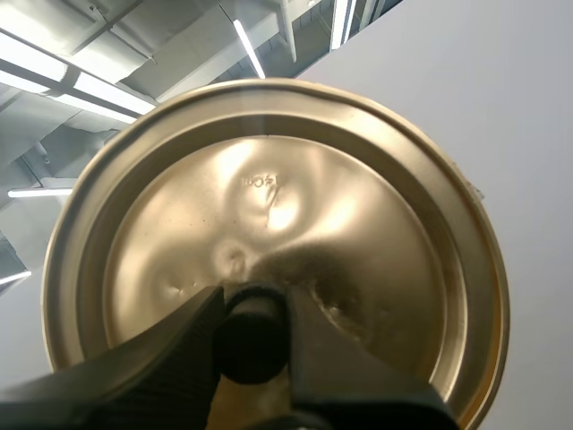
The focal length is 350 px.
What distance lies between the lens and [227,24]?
9.317 feet

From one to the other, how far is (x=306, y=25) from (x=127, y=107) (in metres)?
2.669

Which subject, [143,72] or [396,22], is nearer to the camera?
[396,22]

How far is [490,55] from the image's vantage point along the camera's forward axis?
0.494 m

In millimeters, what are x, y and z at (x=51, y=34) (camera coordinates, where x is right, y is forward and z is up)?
(-1461, 2111, 1071)

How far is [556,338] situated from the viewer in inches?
15.79

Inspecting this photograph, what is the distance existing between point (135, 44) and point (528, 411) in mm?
2932

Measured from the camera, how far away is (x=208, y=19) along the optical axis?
2678mm

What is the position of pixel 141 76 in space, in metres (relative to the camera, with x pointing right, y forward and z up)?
(-1.245, 2.883, 1.108)

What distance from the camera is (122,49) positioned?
8.180 feet

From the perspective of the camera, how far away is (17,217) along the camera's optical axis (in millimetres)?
2718

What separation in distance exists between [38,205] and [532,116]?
3.218 m

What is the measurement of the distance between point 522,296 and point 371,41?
0.419 m

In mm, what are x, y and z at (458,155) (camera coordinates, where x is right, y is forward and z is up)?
(230, 477, 75)

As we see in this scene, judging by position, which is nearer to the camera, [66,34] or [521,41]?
[521,41]

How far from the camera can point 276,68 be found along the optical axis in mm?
3606

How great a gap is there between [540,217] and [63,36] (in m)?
2.690

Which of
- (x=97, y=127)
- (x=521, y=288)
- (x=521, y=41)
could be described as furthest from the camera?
(x=97, y=127)

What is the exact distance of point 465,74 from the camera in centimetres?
49.8

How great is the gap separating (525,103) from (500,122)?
0.135 ft

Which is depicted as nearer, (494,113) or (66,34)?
(494,113)

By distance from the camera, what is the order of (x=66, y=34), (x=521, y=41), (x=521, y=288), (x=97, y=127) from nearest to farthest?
(x=521, y=288), (x=521, y=41), (x=66, y=34), (x=97, y=127)

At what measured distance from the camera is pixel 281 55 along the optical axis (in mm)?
3602
